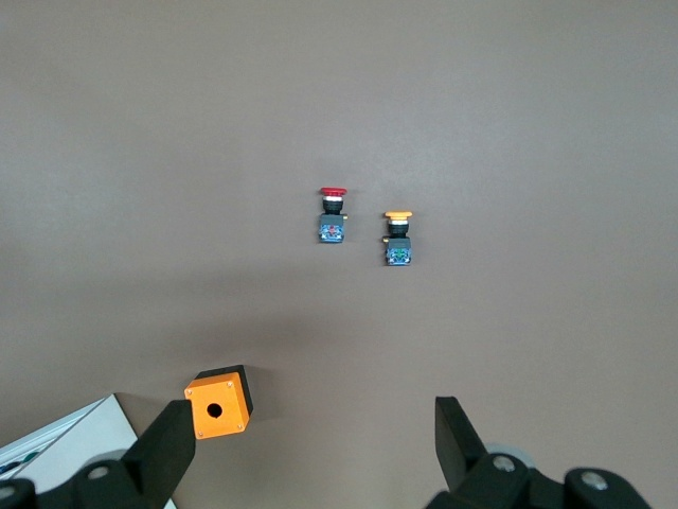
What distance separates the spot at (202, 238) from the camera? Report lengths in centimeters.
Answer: It's roughly 61.4 cm from the lens.
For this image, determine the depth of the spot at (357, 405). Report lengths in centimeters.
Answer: Its depth is about 64.6 cm.
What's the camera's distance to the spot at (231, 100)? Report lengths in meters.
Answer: It's about 0.588 m away.
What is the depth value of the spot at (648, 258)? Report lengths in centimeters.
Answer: The spot at (648, 258) sits about 61.5 cm away.
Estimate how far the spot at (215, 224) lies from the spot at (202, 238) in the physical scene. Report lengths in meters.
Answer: I get 0.029 m.
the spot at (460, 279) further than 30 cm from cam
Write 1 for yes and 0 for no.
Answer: 1
